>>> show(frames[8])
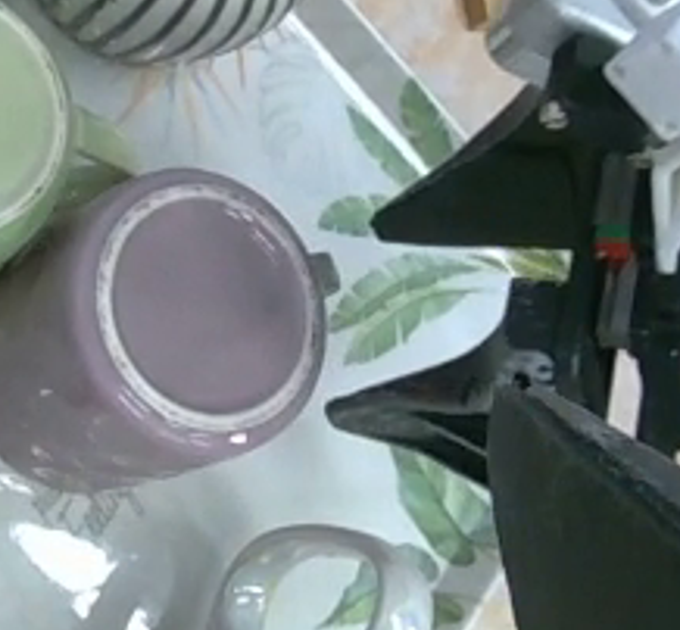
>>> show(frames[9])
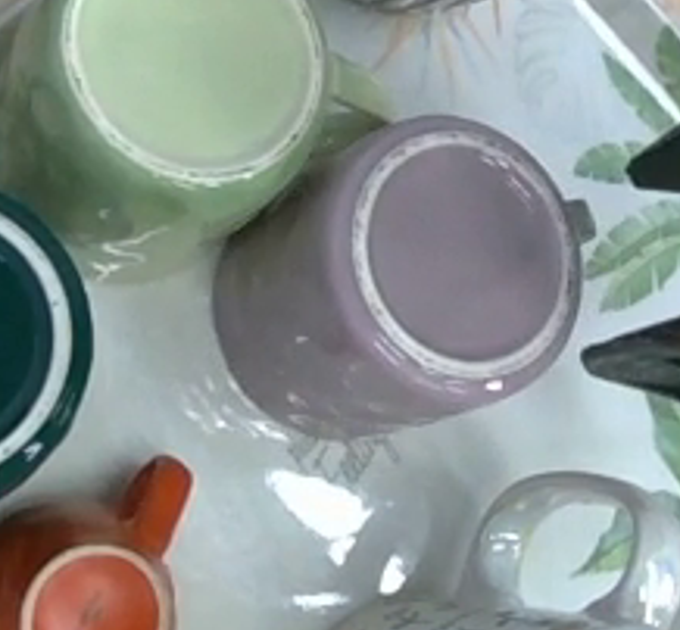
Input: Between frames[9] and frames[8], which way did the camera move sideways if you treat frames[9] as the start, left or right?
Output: Right.
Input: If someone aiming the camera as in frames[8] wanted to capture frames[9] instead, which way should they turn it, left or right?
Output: Left.
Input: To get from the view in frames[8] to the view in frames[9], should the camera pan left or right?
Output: Left.
